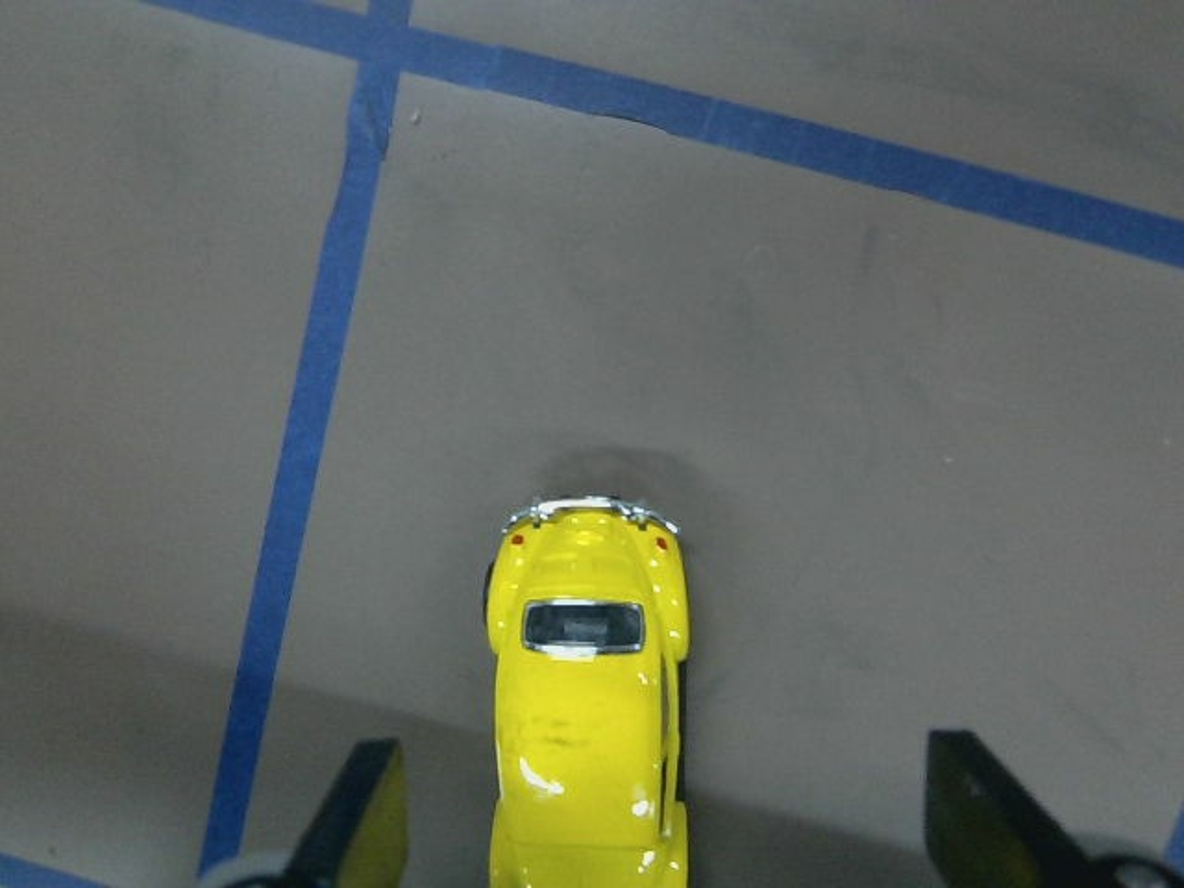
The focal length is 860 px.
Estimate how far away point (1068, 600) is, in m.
0.208
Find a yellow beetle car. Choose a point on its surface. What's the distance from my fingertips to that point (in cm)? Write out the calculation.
Where the fingertips would meet: pixel (661, 759), depth ≈ 16.0 cm
Yellow beetle car: pixel (585, 587), depth ≈ 18.8 cm
Ahead = object depth − fingertip depth = 18.8 − 16.0 = 2.8 cm
Right of the fingertips ≈ -1.5 cm
Down from the fingertips ≈ -2.7 cm
Distance = √(ahead² + right² + down²) = √(2.8² + (-1.5)² + (-2.7)²) = 4.2 cm
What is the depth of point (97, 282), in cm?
21.3
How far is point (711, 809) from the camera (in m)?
0.223
